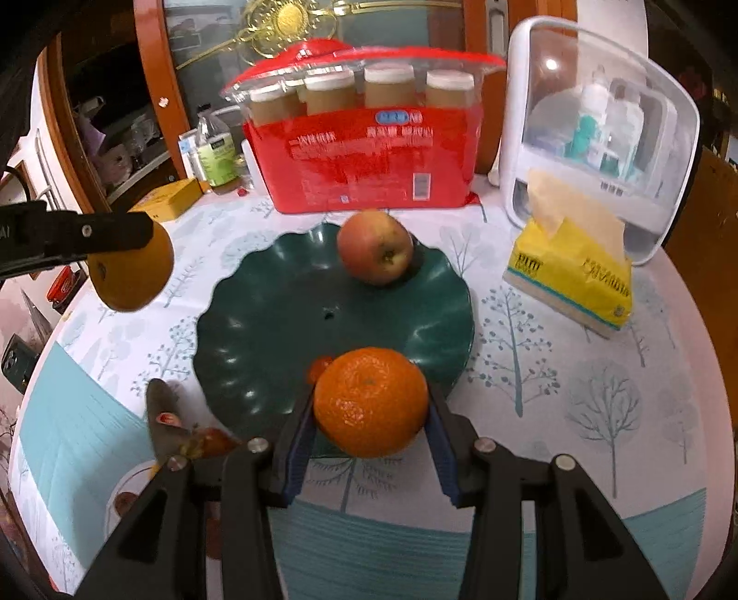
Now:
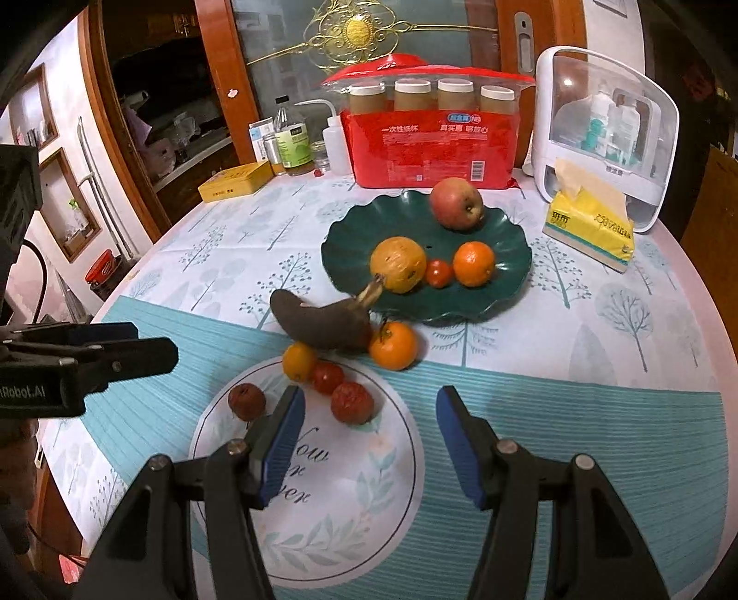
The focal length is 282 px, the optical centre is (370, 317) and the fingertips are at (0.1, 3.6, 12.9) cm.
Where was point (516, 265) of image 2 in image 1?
[449, 349]
